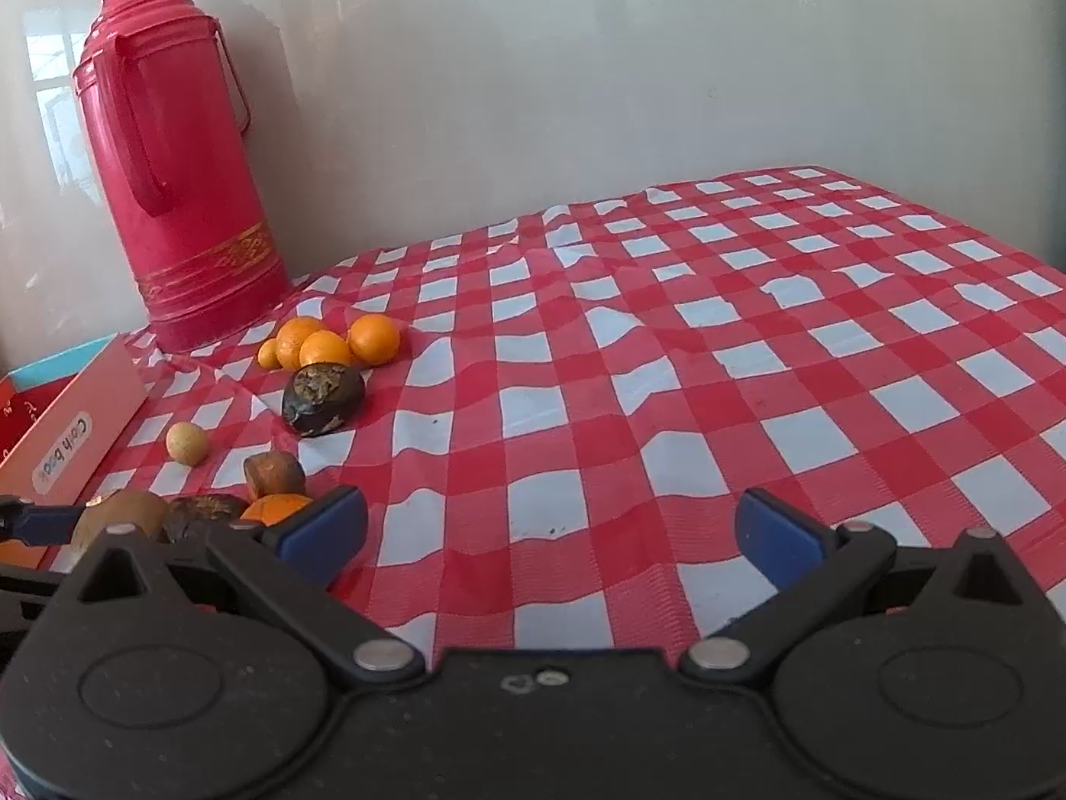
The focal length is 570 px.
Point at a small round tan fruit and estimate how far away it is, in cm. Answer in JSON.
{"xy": [187, 444], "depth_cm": 26.2}
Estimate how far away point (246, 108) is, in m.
0.476
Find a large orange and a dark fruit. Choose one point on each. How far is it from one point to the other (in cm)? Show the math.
Large orange: at (374, 337), depth ≈ 32.2 cm
Dark fruit: at (323, 395), depth ≈ 27.2 cm
Gap in the image plane ≈ 3.3 cm
Depth gap = 32.2 − 27.2 = 5.0 cm
Distance = √(gap in the image plane² + depth gap²) = √(3.3² + 5.0²) = 6.0 cm
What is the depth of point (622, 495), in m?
0.204
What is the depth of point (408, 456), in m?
0.249
